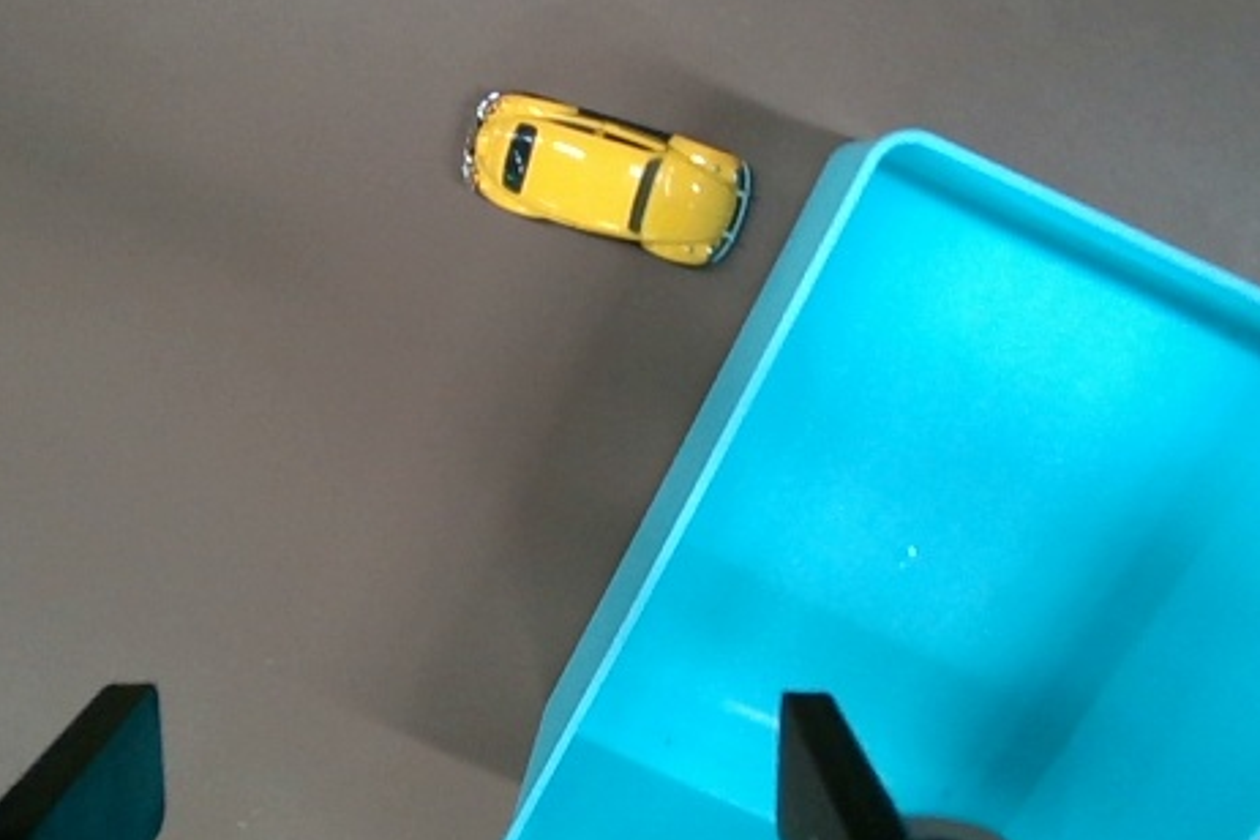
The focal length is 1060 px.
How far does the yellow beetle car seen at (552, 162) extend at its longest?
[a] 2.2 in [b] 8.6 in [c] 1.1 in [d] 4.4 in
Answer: [d]
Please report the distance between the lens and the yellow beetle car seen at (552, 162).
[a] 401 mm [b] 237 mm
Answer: [a]
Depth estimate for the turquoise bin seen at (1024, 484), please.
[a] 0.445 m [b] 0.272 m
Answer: [a]
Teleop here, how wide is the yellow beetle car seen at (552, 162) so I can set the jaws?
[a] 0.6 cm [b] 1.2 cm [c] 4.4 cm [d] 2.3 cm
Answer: [c]
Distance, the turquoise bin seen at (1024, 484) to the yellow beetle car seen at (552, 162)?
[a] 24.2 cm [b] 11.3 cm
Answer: [a]
